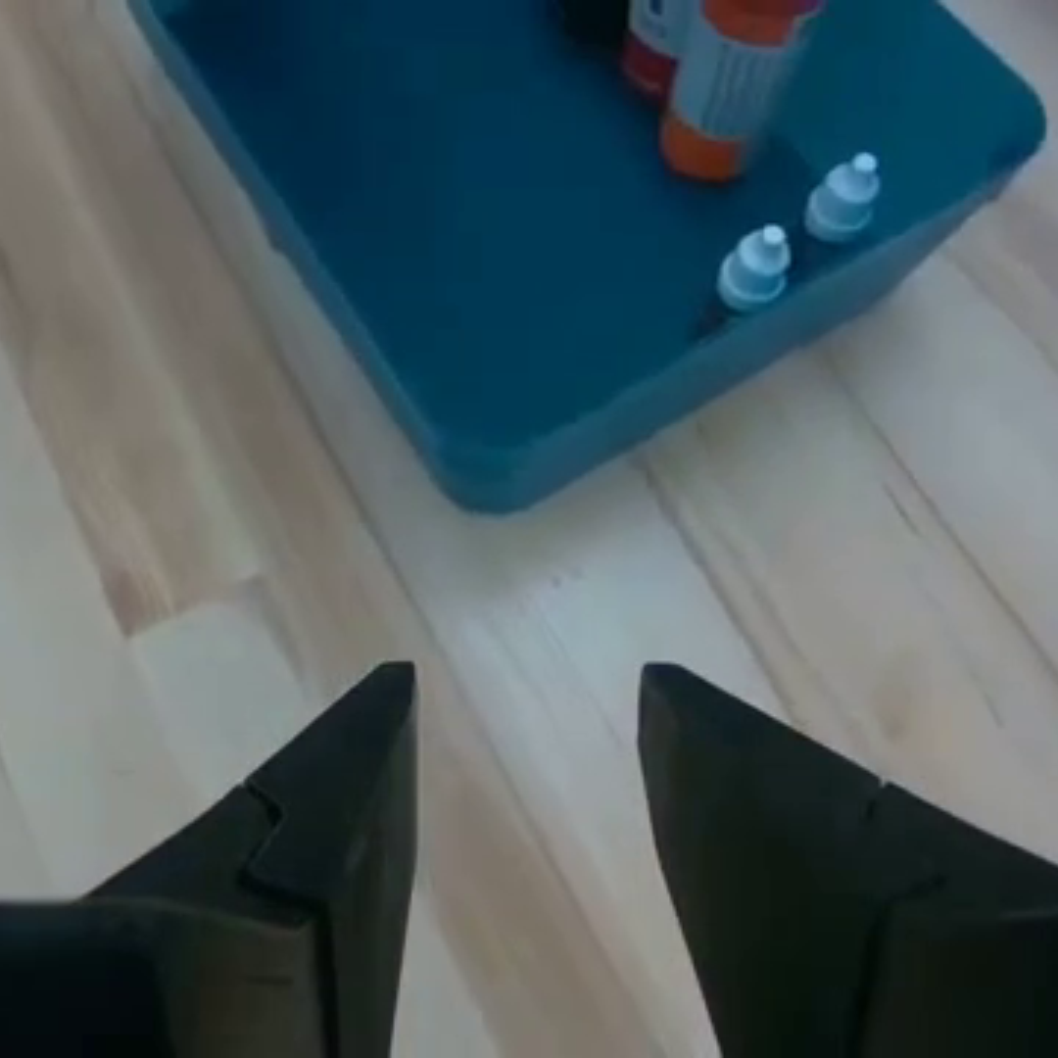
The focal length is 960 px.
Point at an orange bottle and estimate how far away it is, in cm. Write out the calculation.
Position in the image: (706, 107)
Edges: (682, 57), (776, 97)
Apparent size = sqrt((776 - 682)^2 + (97 - 57)^2) = 102 px
Real size ≈ 3.1 cm
Distance from the camera = focal length * real size / apparent size = 960 * 3.1 / 102 = 29.2 cm
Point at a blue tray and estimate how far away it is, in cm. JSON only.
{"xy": [489, 230], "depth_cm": 31.8}
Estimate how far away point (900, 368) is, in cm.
29.7
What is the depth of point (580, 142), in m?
0.328
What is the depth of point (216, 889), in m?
0.059
